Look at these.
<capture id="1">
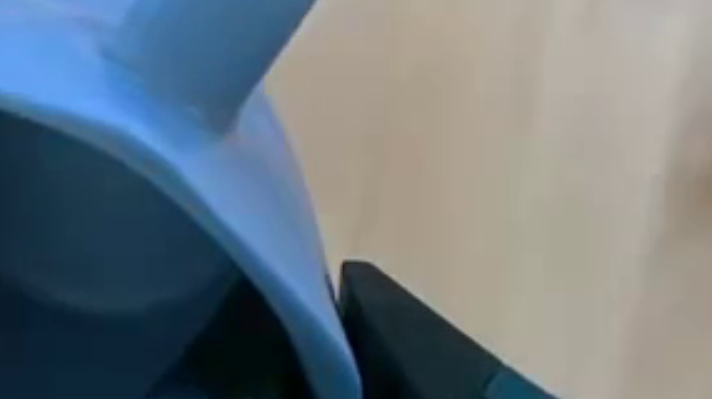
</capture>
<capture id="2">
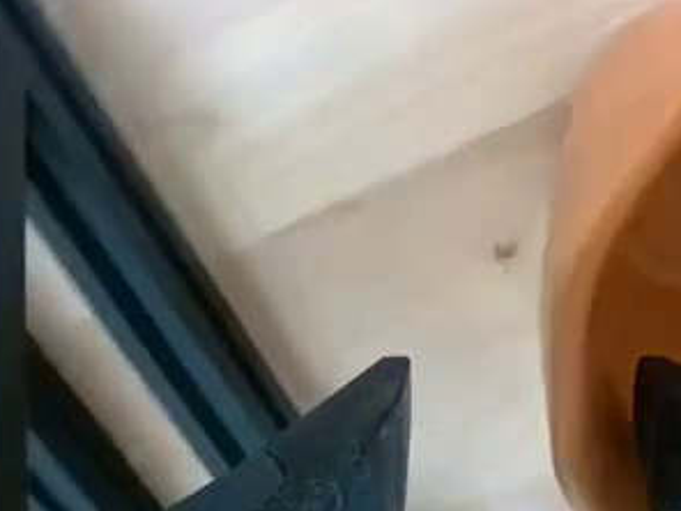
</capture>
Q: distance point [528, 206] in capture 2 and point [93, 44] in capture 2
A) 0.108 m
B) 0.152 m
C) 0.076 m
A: A
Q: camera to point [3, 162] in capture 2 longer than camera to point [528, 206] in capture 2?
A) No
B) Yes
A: A
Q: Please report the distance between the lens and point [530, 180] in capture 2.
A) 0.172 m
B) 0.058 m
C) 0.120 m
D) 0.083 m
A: A
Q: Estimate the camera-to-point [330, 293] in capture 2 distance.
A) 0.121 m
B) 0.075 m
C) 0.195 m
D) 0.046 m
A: C
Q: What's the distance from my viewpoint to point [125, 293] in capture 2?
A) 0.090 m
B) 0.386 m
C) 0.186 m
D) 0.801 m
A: C
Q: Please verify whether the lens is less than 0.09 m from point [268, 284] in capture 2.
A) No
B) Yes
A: A
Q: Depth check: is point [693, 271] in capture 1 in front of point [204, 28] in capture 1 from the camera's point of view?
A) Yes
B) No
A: B
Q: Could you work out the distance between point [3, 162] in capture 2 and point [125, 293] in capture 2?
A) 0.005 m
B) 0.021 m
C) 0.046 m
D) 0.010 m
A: C
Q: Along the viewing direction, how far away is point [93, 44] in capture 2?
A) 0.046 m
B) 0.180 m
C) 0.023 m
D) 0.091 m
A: B
